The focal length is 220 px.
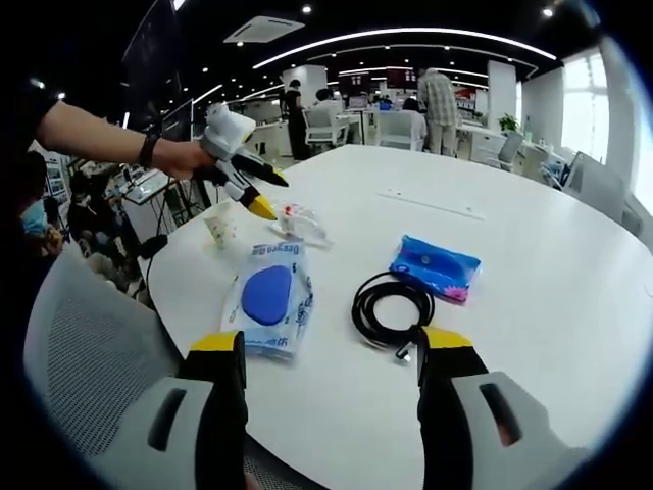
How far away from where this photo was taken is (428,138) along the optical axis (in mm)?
2210

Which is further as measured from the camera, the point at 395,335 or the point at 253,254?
the point at 253,254

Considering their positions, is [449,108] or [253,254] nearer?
[253,254]

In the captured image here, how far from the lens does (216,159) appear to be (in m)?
0.28

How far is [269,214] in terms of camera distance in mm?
322

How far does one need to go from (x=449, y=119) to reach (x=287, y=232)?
97.14 inches

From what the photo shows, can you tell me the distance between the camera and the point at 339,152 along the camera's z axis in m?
1.01

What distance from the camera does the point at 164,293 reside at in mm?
316

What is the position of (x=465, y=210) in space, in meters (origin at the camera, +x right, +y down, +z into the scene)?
(0.336, -0.076, 0.455)

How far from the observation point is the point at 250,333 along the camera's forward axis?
0.24m

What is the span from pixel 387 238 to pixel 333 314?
191 millimetres

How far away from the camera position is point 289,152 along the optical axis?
4194 mm

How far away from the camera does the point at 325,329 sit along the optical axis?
0.827 ft

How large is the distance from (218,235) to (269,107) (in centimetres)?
587.3

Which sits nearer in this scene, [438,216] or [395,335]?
[395,335]

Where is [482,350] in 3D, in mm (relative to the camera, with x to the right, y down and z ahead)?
(184, 132, 187)

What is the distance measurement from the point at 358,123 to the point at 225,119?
379.0 cm

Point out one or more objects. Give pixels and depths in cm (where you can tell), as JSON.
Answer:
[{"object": "small pale cup", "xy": [218, 230], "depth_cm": 39.5}, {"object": "blue-and-white flat wipes packet", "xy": [268, 306], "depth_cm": 27.5}, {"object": "coiled black cable", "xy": [388, 311]}]
